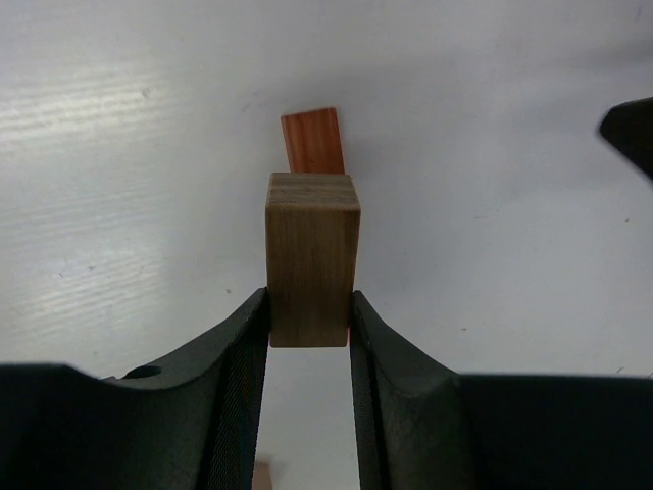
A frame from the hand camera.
Please estimate how far point (300, 359) lies from the tan block near (312, 255). Answer in millimetres.
Straight line: 170 mm.
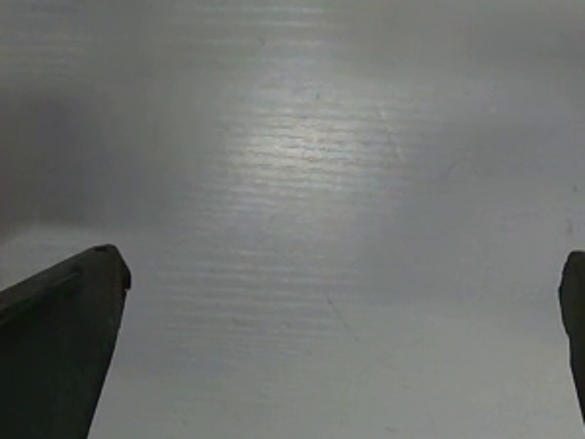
Please estimate how far point (519, 10) lies from point (344, 274). Answer in millimetres.
Straight line: 97 mm.
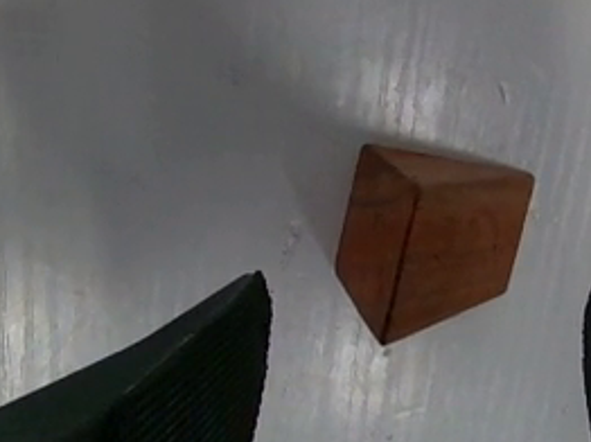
Please estimate how far point (62, 217) lies from point (560, 21). Answer in millimetres.
Straight line: 111 mm.
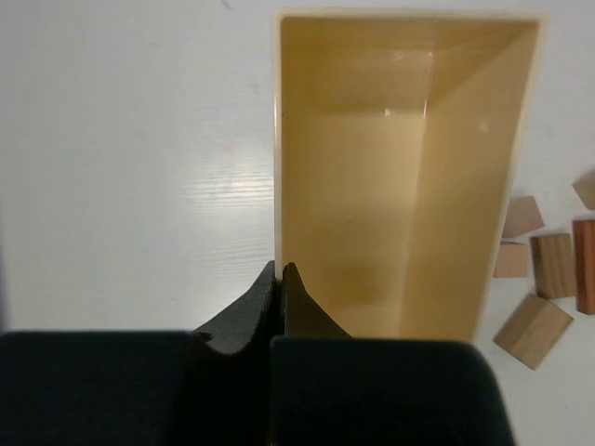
Please estimate how far point (412, 296) lies from point (347, 55). Answer in millimetres.
Straight line: 126 mm.
